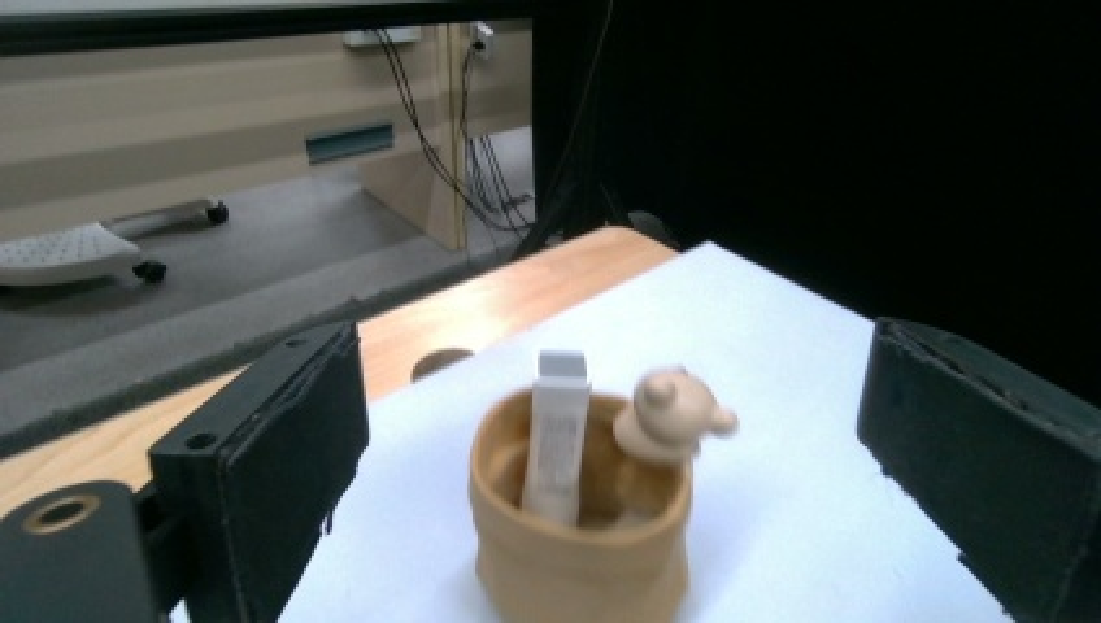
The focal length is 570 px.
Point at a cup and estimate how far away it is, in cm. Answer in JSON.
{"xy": [580, 546], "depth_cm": 16.9}
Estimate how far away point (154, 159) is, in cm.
109.4
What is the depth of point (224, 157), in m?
1.170
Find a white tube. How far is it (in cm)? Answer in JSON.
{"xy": [556, 439], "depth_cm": 18.5}
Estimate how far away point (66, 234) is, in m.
1.456
